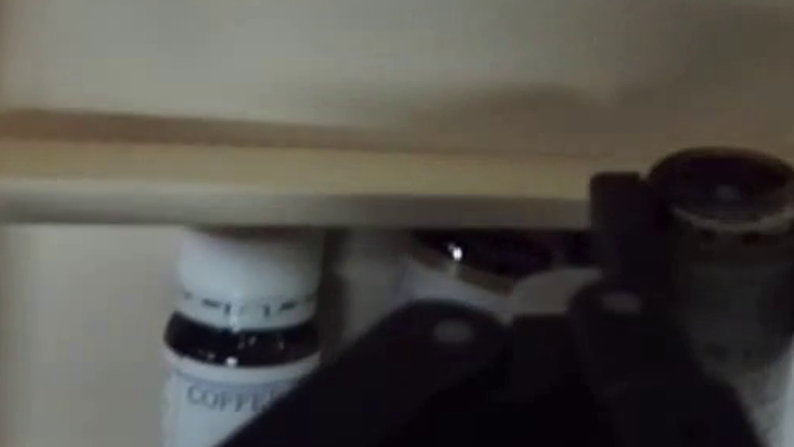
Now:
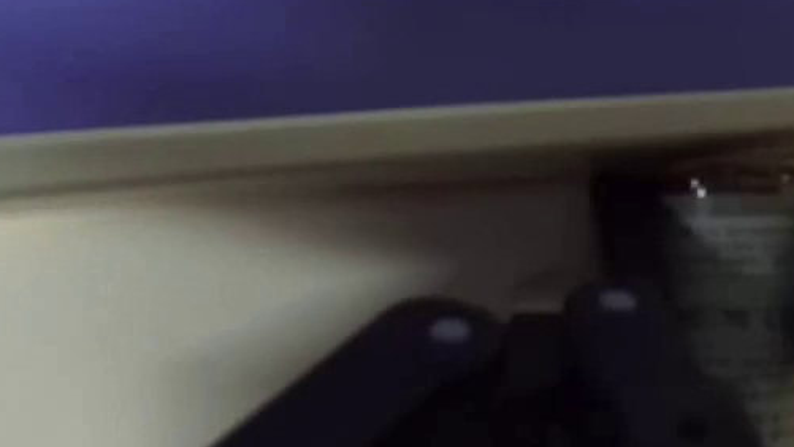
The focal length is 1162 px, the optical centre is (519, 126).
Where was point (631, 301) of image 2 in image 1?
on the gripper
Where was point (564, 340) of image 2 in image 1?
on the gripper
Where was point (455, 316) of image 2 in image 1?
on the gripper
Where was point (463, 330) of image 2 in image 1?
on the gripper
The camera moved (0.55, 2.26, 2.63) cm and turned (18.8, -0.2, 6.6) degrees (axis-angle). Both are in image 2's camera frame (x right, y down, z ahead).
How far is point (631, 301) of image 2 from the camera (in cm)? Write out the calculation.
Match in image 1: it moves with the camera, so can't triangulate
Depth ≈ 12.8 cm
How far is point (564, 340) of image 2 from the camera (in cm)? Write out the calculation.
Match in image 1: it moves with the camera, so can't triangulate
Depth ≈ 12.3 cm
